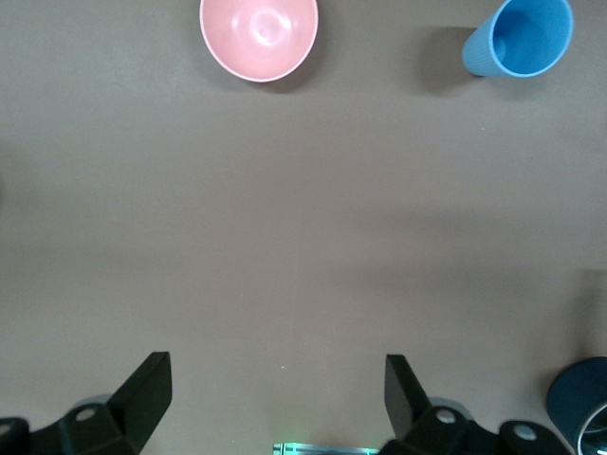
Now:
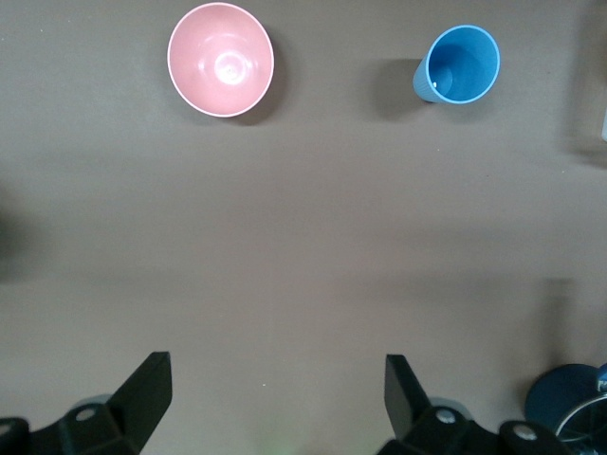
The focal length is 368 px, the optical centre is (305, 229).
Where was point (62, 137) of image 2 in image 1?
[77, 97]
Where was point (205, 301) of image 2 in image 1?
[225, 279]
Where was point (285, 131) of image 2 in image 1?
[321, 101]
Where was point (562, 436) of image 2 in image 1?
[588, 428]
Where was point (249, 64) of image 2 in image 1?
[288, 25]
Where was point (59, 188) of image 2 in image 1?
[73, 152]
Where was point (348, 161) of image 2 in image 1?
[386, 137]
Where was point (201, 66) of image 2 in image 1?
[235, 23]
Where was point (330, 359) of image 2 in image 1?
[352, 343]
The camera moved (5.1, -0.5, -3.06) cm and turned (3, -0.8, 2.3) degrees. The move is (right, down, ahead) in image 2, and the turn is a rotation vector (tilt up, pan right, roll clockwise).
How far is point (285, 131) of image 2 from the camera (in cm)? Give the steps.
Same point in image 1: (321, 101)
Lens distortion: small
Without the rotation = (321, 101) rotated by (-3, 0.8, -2.3) degrees = (321, 122)
Shift in x = 321 - 285 = 36 px
Pixels from centre = 321 - 305 = 16 px
Depth = (focal length · move right - pixels from centre · move ahead) / shift = (368 · 5.1 - 16 · (-3.06)) / 36 = (1876.8 - (-48.96)) / 36 = 1925.76 / 36 = 53.5 cm
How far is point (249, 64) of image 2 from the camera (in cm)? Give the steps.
Same point in image 1: (288, 25)
Lens distortion: small
Without the rotation = (288, 25) rotated by (-3, 0.8, -2.3) degrees = (286, 50)
Shift in x = 286 - 249 = 37 px
Pixels from centre = 286 - 305 = -19 px
Depth = (focal length · move right - pixels from centre · move ahead) / shift = (368 · 5.1 - (-19) · (-3.06)) / 37 = (1876.8 - 58.14) / 37 = 1818.66 / 37 = 49.2 cm
